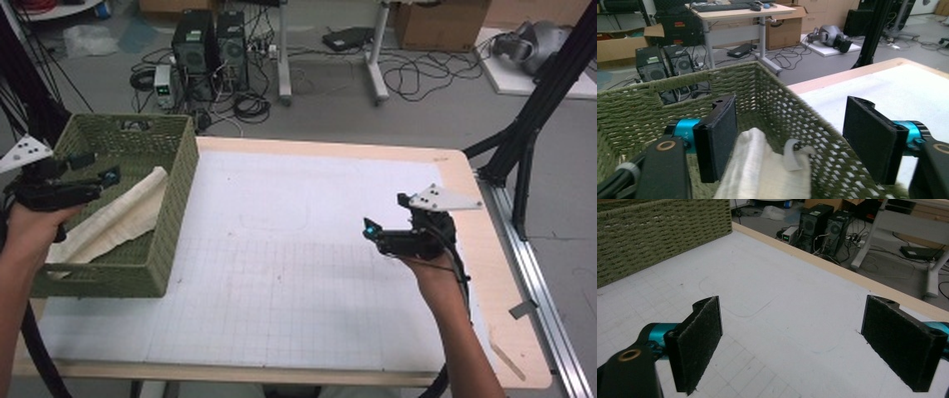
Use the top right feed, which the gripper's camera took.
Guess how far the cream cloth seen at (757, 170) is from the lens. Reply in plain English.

Estimated at 8.9 inches.

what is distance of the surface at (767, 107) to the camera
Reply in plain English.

About 13.3 inches.

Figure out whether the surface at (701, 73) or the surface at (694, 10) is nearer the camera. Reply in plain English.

That would be the surface at (701, 73).

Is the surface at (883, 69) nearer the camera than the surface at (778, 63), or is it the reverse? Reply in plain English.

The nearer one is the surface at (883, 69).

